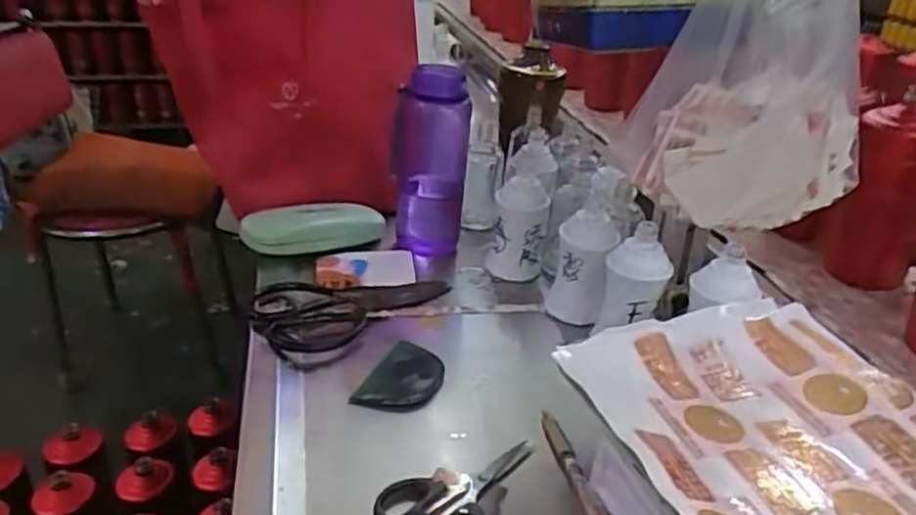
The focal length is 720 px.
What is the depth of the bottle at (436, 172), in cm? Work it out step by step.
Opposite edges: (437, 63), (419, 255)
Real size parallel to the image plane ≈ 21.5 cm
Size in pixels = sqrt((437 - 419)^2 + (255 - 63)^2) = 193 px
Distance from the camera = focal length * real size / size in pixels = 720 * 21.5 / 193 = 80.2 cm
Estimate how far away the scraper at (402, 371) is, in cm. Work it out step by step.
Opposite edges: (349, 403), (444, 364)
Real size parallel to the image plane ≈ 8.5 cm
Size in pixels = sqrt((444 - 349)^2 + (403 - 364)^2) = 103 px
Distance from the camera = focal length * real size / size in pixels = 720 * 8.5 / 103 = 59.4 cm
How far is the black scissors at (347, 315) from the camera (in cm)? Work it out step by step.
Opposite edges: (254, 295), (446, 293)
Real size parallel to the image plane ≈ 18.6 cm
Size in pixels = sqrt((446 - 254)^2 + (295 - 293)^2) = 192 px
Distance from the camera = focal length * real size / size in pixels = 720 * 18.6 / 192 = 69.8 cm
